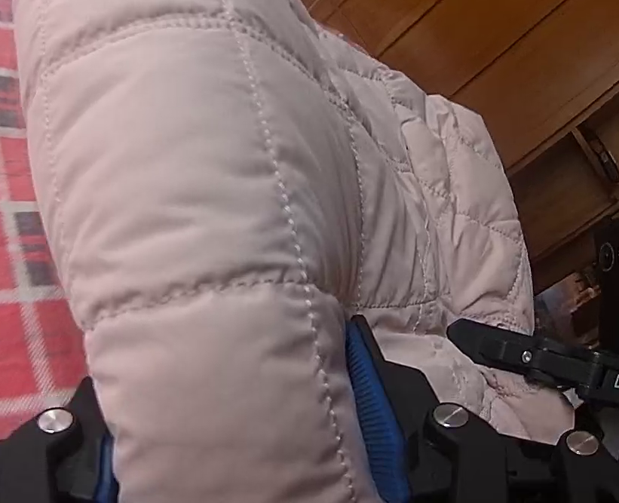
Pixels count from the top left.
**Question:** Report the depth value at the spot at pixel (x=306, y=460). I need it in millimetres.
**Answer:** 86 millimeters

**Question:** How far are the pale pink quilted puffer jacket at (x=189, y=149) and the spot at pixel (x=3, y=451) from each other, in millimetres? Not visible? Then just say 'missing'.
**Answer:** 71 millimeters

